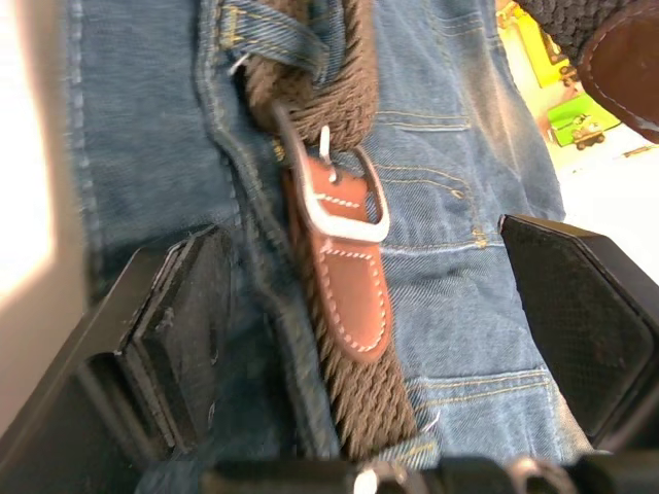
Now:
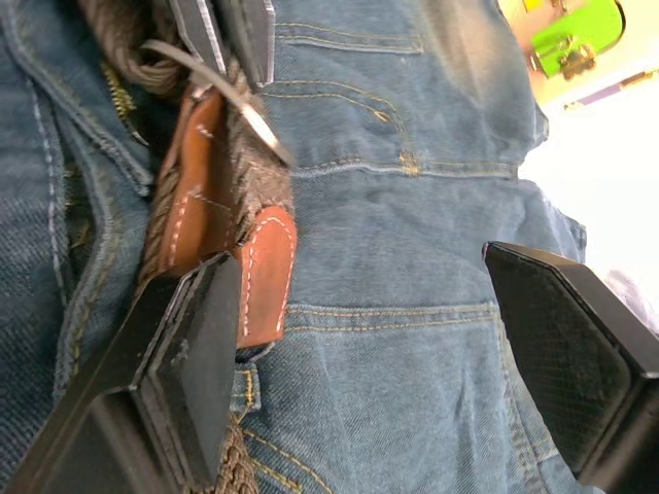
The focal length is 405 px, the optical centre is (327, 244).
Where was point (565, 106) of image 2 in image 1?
[574, 171]
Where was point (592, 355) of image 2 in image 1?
on the gripper
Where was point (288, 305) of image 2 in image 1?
[414, 382]
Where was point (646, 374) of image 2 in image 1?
on the gripper
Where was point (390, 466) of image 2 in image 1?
out of view
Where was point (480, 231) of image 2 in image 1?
hidden
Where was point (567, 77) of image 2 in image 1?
[580, 148]
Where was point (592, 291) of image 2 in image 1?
on the gripper
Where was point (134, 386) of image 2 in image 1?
on the gripper
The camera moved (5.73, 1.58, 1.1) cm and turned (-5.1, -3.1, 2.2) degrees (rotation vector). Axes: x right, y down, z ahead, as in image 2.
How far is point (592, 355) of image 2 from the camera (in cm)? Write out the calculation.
Same point in image 1: it moves with the camera, so can't triangulate
Depth by eye ≈ 6.5 cm
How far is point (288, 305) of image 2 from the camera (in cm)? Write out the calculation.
Same point in image 1: (414, 382)
Lens distortion: small
With the camera's turn undone = (414, 382) rotated by (5.1, 3.1, -2.2) degrees = (439, 341)
Disparity in x = 439 − 288 = 151 px
Pixels from centre = 439 − 327 = 112 px
Depth = (focal length × move right − pixels from centre × move ahead) / disparity = (405 × 5.73 − 112 × 1.1) / 151 = (2320.65 − 123.2) / 151 = 2197.45 / 151 = 14.6 cm
